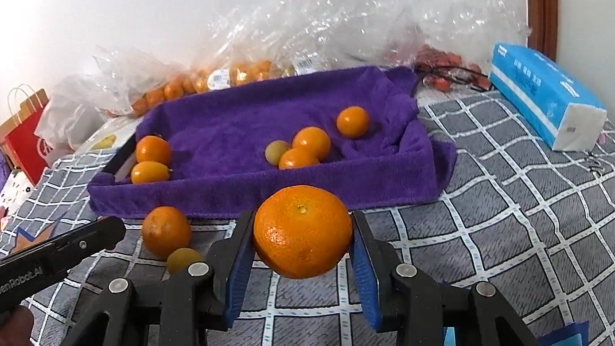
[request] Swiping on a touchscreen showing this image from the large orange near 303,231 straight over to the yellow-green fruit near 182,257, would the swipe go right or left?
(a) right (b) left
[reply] b
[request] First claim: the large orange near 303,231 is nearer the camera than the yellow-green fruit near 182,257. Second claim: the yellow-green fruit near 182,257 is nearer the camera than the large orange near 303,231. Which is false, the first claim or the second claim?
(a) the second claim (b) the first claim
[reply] a
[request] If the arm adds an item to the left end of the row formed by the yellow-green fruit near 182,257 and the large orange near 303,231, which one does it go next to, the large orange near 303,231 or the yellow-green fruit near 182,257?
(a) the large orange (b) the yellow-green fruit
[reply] b
